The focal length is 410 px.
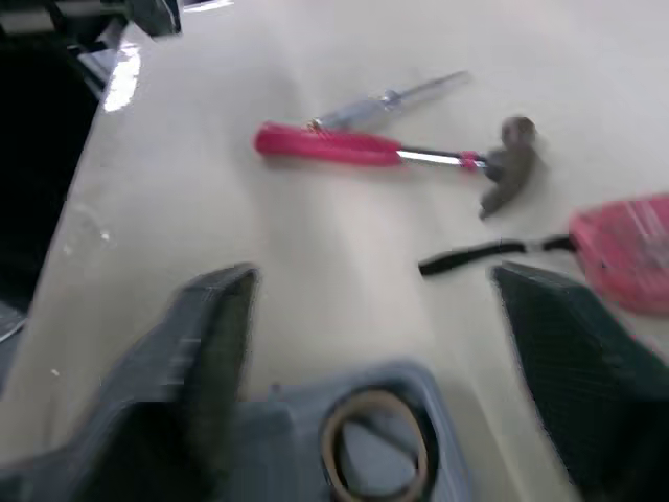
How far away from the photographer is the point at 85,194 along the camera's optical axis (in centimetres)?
29.6

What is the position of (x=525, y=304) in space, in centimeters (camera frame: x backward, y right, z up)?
(-8.8, 4.1, -1.2)

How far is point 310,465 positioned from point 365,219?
134 mm

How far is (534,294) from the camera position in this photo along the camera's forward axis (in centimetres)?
8.4

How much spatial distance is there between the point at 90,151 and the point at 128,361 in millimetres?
335

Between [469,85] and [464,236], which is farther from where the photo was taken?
[469,85]

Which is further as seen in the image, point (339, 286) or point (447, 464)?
point (339, 286)

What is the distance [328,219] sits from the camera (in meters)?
0.243

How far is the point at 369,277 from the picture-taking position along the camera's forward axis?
8.37 inches

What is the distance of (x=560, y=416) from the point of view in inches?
2.93

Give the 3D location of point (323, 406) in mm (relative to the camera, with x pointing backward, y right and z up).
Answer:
(-162, -5, -62)

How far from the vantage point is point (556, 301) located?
7.5 centimetres

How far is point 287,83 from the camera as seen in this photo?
0.350 m

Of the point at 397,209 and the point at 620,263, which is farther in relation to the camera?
the point at 397,209

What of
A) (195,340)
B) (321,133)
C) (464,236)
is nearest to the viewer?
(195,340)

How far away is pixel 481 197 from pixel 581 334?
0.178m

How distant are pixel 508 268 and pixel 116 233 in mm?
247

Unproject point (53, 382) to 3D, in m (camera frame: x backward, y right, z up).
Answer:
(-0.201, -0.140, -0.066)

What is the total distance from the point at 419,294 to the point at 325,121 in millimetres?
155

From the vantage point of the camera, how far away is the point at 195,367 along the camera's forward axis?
0.061 metres

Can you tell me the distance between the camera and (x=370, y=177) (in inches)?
10.22

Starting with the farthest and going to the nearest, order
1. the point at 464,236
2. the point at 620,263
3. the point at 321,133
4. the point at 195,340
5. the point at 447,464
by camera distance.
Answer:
the point at 321,133 → the point at 464,236 → the point at 620,263 → the point at 447,464 → the point at 195,340

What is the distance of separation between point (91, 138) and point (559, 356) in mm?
386
